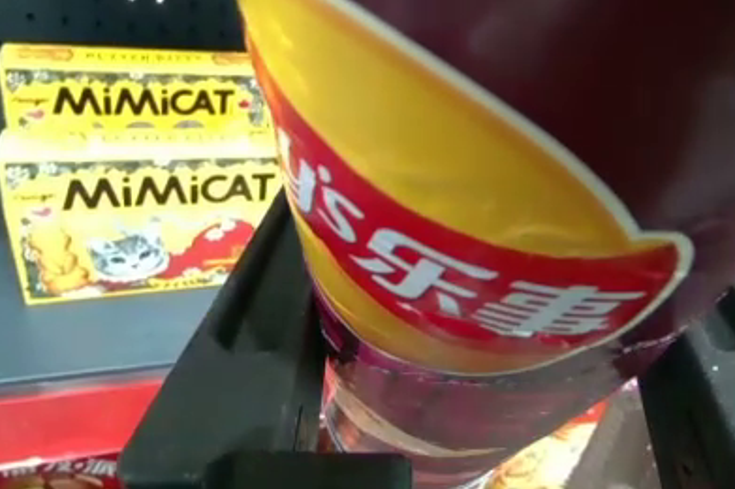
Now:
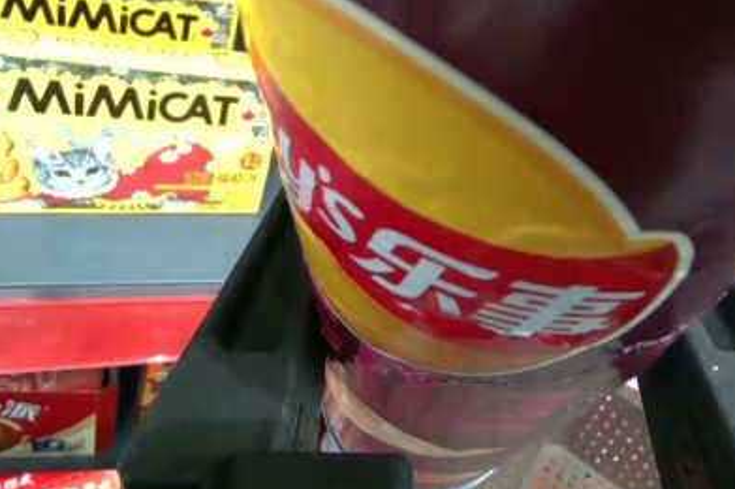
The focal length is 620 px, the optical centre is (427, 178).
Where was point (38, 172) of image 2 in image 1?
[95, 261]
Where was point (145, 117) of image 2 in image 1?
[189, 201]
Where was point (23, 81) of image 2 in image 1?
[75, 182]
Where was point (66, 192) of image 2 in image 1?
[123, 277]
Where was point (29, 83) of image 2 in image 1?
[80, 184]
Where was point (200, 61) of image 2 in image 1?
[236, 143]
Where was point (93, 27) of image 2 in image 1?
[137, 112]
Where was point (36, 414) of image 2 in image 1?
[113, 472]
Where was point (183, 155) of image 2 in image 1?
[227, 231]
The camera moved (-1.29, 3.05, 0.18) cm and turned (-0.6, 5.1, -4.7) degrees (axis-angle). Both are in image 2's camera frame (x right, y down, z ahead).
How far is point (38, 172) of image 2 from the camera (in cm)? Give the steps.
In image 1: (95, 261)
Lens distortion: small
Corrected for the turn = (95, 261) rotated by (0.6, -5.1, 4.7) degrees = (15, 227)
Disparity in y = 227 - 172 = 55 px
Pixels from centre = 227 - 178 = 49 px
Depth = (focal length * move down - pixels from centre * move ahead) / disparity = (620 * 3.05 - 49 * 0.18) / 55 = (1891 - 8.82) / 55 = 1882.18 / 55 = 34.2 cm
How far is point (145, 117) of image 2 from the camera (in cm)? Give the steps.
In image 1: (189, 201)
Lens distortion: small
Corrected for the turn = (189, 201) rotated by (0.6, -5.1, 4.7) degrees = (122, 173)
Disparity in y = 173 - 117 = 56 px
Pixels from centre = 173 - 178 = -5 px
Depth = (focal length * move down - pixels from centre * move ahead) / disparity = (620 * 3.05 - (-5) * 0.18) / 56 = (1891 - (-0.9)) / 56 = 1891.9 / 56 = 33.8 cm
